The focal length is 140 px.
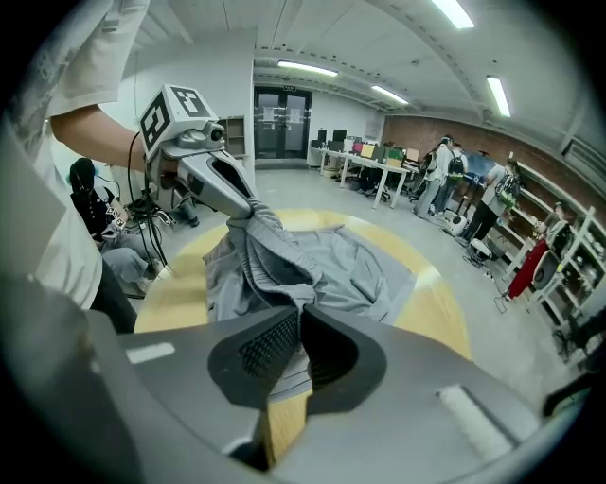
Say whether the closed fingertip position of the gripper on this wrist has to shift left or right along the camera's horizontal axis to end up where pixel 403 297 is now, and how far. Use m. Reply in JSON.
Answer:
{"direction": "right", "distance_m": 0.183}

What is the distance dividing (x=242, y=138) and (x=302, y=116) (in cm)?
345.1

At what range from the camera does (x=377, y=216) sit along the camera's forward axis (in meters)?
2.152

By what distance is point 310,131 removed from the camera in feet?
14.194

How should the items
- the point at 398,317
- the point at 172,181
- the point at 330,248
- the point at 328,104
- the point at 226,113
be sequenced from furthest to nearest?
the point at 328,104
the point at 226,113
the point at 330,248
the point at 398,317
the point at 172,181

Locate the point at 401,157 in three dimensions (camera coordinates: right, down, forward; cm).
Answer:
(164.6, -130.2, 191.2)

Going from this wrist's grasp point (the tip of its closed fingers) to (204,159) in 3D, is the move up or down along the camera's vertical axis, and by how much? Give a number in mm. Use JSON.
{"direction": "up", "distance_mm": 147}

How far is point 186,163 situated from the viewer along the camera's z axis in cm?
11.8

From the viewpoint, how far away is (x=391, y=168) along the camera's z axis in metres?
1.920

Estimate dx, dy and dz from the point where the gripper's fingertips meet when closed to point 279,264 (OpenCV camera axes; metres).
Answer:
(-0.018, -0.021, 0.053)

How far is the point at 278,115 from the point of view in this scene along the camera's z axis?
12.756 feet

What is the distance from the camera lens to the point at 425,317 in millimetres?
173

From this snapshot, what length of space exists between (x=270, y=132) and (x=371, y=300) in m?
5.466

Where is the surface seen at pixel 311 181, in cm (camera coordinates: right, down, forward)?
(22.2, -136.1, 346.6)

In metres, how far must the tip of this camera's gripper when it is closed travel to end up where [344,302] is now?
0.099

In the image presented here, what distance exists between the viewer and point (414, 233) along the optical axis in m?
1.827

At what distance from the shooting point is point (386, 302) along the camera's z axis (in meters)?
0.196

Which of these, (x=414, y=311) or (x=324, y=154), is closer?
(x=414, y=311)

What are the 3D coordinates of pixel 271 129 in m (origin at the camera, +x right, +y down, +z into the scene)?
(-1.033, -3.560, 4.109)

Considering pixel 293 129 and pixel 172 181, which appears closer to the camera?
pixel 172 181

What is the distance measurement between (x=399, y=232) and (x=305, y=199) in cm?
159.4

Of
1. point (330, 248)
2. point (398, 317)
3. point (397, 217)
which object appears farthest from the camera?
point (397, 217)

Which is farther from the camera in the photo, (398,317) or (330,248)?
(330,248)

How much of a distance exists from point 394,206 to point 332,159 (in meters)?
2.294

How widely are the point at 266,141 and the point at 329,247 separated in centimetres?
530.3

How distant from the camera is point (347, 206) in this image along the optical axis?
2.394 metres

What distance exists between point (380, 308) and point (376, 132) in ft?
22.193
